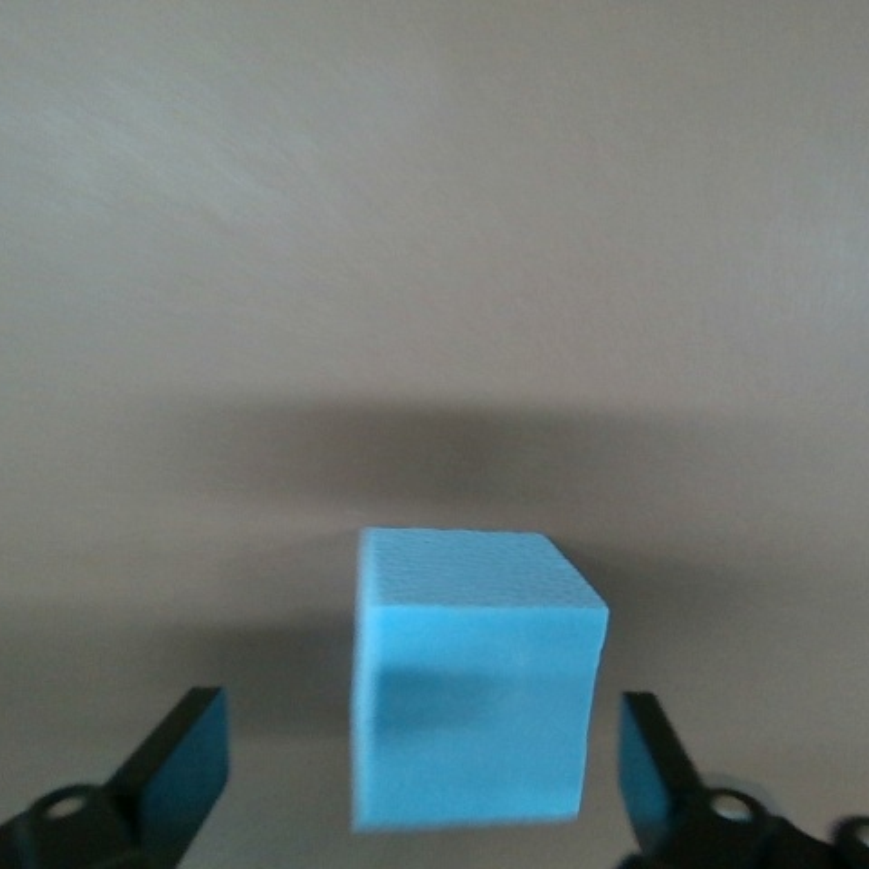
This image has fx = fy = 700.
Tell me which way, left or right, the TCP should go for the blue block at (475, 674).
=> Right.
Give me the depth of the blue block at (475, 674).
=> 156 millimetres.
